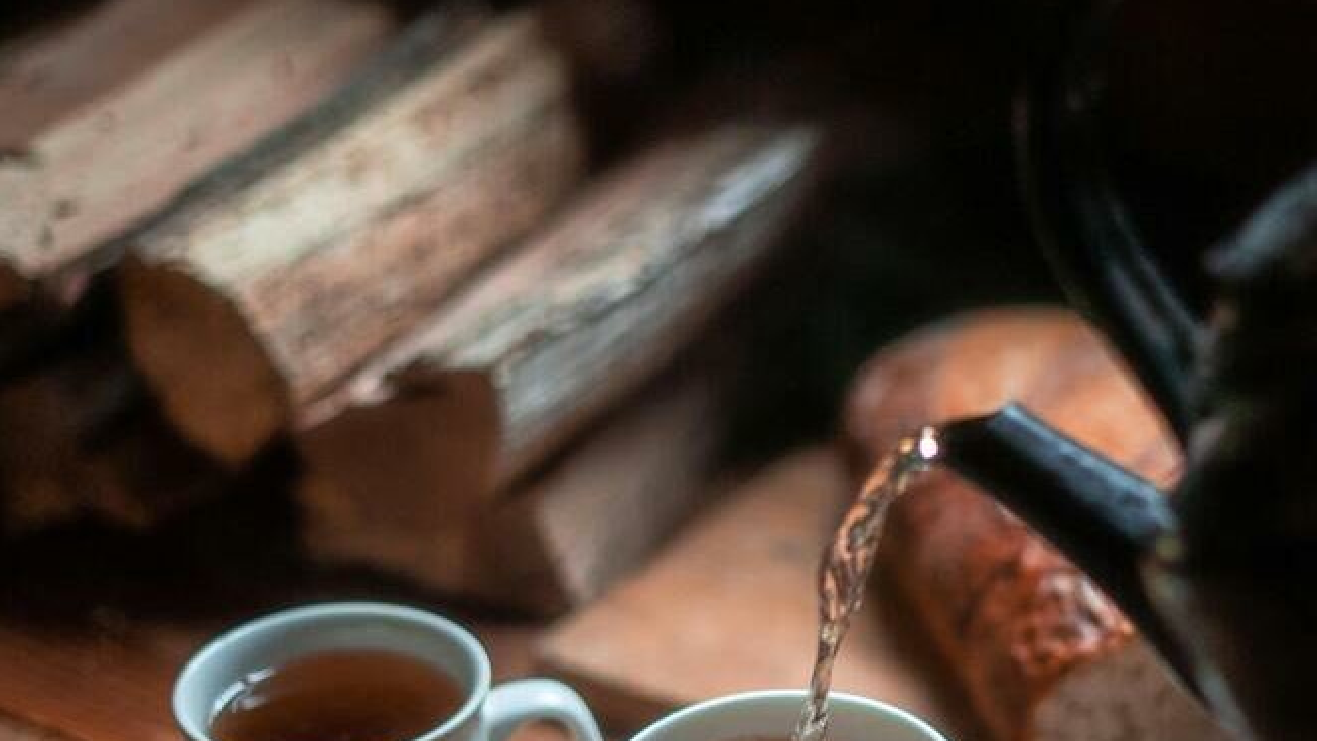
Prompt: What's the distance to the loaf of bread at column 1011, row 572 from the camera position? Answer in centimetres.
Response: 99.8 centimetres

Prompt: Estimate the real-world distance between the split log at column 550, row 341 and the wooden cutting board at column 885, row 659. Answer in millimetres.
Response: 145 millimetres

